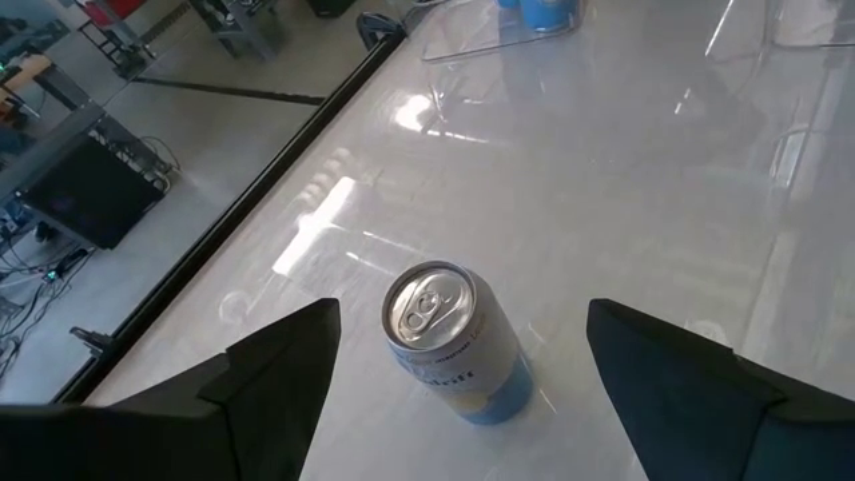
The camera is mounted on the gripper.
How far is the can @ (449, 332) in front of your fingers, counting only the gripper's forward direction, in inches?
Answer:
3.6 in or so.
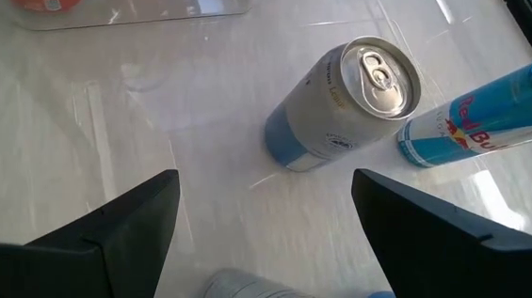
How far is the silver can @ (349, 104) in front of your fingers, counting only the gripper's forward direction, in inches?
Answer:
2.6 in or so.
